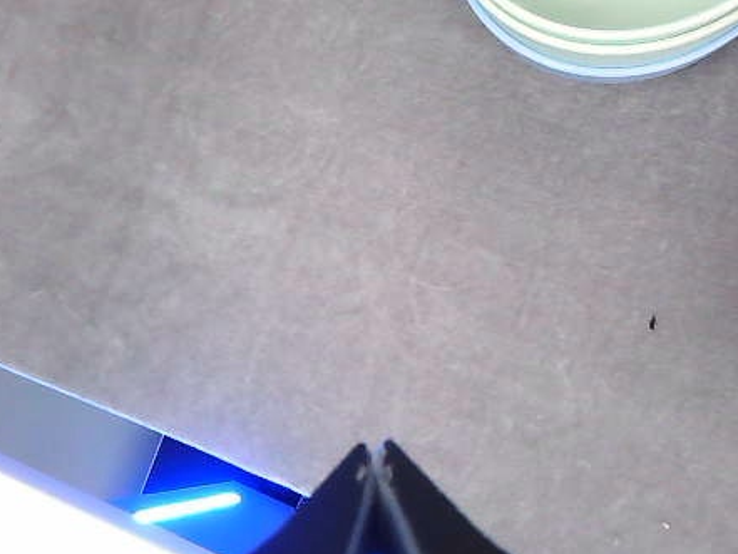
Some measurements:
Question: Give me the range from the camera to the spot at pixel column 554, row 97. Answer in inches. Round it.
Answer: approx. 14 in

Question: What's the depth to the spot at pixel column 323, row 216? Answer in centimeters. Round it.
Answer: approx. 37 cm

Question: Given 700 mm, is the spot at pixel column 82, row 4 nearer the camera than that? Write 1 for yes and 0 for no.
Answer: 1

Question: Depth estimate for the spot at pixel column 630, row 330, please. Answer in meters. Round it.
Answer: approx. 0.33 m

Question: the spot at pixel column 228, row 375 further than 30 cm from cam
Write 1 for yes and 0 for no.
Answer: 1

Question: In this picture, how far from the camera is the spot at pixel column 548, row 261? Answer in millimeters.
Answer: approx. 340 mm

